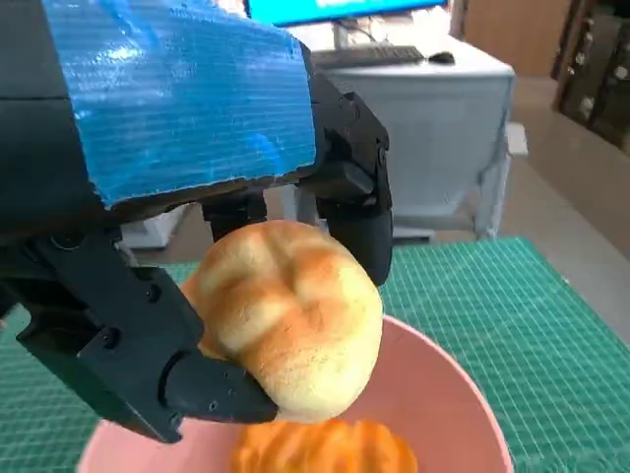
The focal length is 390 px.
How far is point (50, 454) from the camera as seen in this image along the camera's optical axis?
274 mm

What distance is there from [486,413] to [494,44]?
140.47 inches

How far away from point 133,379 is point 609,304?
5.179 ft

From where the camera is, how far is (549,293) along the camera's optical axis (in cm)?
39.5

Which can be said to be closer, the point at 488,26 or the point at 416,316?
the point at 416,316

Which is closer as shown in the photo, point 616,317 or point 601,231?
point 616,317

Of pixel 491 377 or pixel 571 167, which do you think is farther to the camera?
pixel 571 167

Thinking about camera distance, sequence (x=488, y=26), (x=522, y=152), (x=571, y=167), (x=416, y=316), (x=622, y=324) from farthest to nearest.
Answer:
(x=488, y=26), (x=571, y=167), (x=622, y=324), (x=522, y=152), (x=416, y=316)

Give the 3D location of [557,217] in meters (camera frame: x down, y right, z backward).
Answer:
(-0.098, 1.094, -1.717)

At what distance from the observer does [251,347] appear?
4.52 inches

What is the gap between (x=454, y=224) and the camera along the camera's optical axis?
1029 mm

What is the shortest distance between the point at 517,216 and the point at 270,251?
6.120 ft

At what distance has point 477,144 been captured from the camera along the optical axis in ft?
2.95

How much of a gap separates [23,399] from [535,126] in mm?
3105

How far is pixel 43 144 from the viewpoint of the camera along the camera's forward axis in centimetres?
4.9

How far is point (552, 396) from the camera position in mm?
298

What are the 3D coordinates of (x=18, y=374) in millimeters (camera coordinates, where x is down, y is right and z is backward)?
(118, -257, -332)

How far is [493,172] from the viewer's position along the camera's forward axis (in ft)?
3.04

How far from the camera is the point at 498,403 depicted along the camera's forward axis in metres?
0.29

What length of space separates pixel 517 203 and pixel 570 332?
1.67 meters

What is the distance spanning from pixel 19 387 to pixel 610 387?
48.3 centimetres

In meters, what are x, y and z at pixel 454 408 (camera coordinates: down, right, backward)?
(0.093, 0.077, -0.211)

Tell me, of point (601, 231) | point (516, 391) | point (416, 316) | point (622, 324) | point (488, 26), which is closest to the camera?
point (516, 391)
